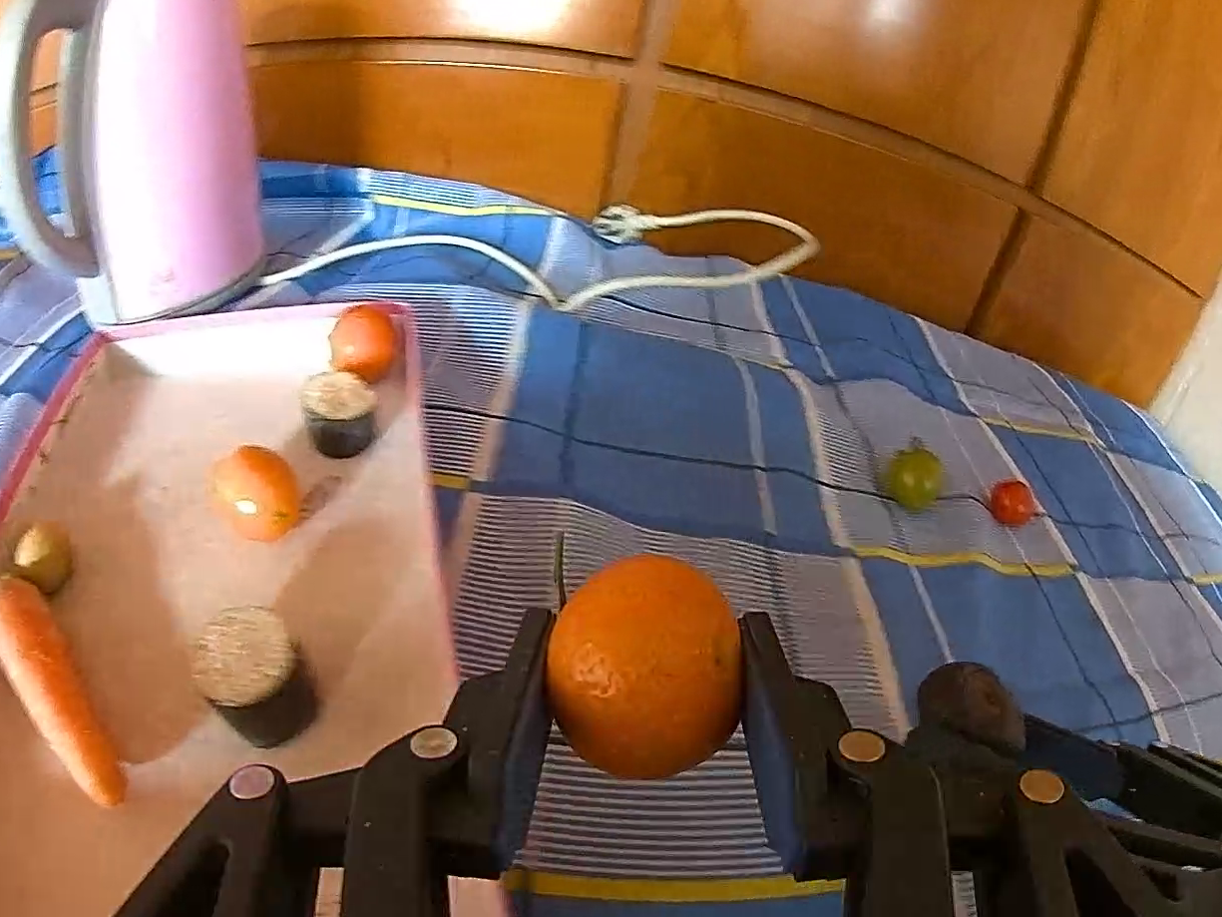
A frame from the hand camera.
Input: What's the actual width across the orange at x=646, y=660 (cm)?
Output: 3.4 cm
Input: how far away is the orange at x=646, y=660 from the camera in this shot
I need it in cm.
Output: 9.5 cm
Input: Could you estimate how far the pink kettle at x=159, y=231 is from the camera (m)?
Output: 0.248 m
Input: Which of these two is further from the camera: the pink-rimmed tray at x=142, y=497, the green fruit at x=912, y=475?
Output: The green fruit
